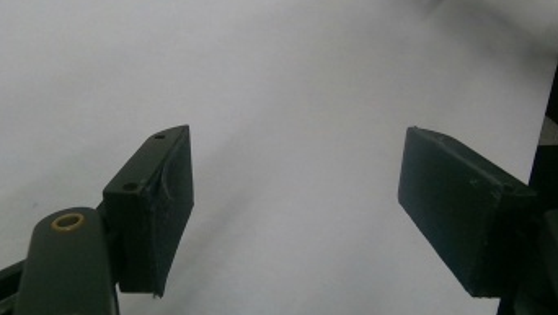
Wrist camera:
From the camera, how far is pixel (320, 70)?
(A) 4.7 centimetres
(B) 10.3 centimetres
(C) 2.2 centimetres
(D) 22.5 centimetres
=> D
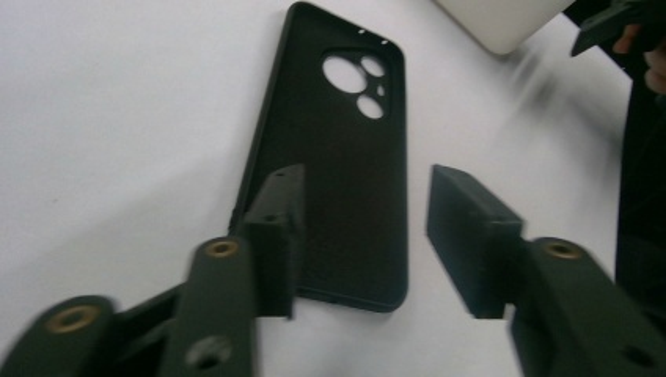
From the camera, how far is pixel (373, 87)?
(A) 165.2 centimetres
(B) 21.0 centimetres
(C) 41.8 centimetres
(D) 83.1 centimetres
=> B
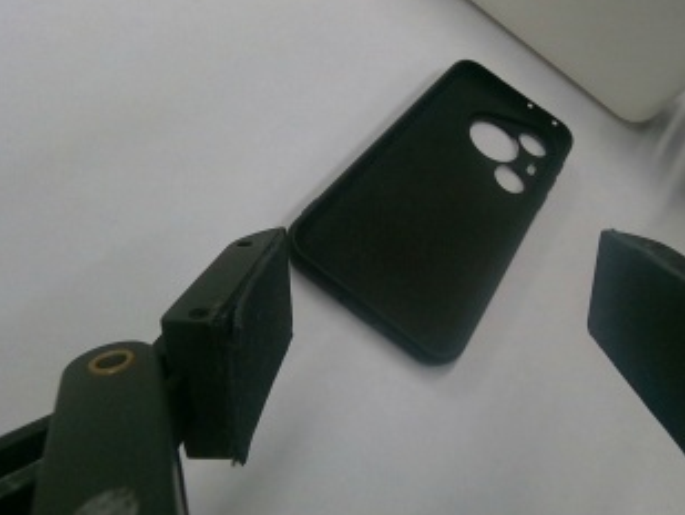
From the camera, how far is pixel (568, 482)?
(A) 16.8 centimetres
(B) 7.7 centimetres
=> A
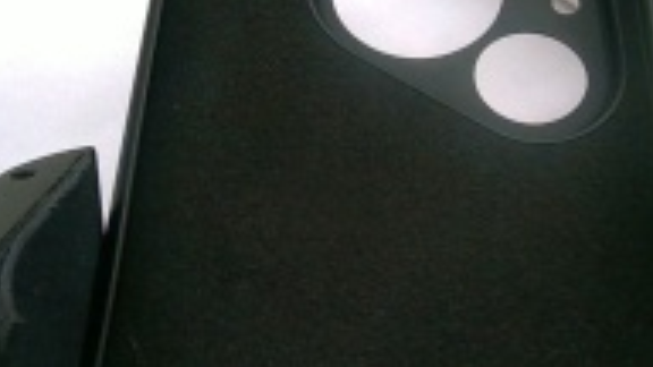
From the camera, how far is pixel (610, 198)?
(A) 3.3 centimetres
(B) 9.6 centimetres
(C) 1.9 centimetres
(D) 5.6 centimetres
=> B
